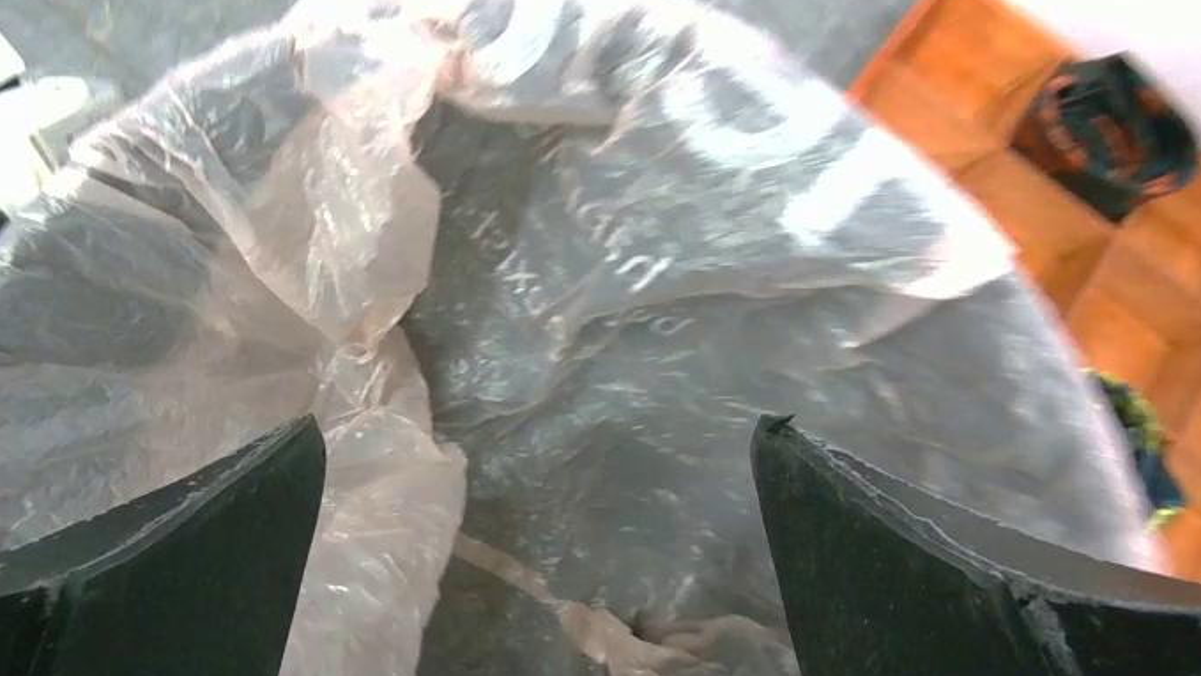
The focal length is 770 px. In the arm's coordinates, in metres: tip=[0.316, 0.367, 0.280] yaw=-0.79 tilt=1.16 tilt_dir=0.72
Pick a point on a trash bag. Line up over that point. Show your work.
Trash bag: at (494, 220)
Where the gripper would land: (493, 489)
Offset right in the picture ~ -0.007 m
Offset up in the picture ~ 0.066 m
Picture right, in the arm's axes = (cos(yaw), sin(yaw)) = (cos(-0.79), sin(-0.79)) = (0.704, -0.710)
Picture up, in the arm's axes = (-sin(yaw), cos(yaw)) = (0.710, 0.704)
Move = offset right * picture right + offset up * picture up = -0.007 * (0.704, -0.710) + 0.066 * (0.710, 0.704) = (0.042, 0.051) m
New position = tip + move = (0.316, 0.367) + (0.042, 0.051) = (0.358, 0.418) m
Length of the move = sqrt(0.042**2 + 0.051**2) = 0.066 m
Lined up before moving (within 0.02 m)? 0.066 >= 0.02, so no
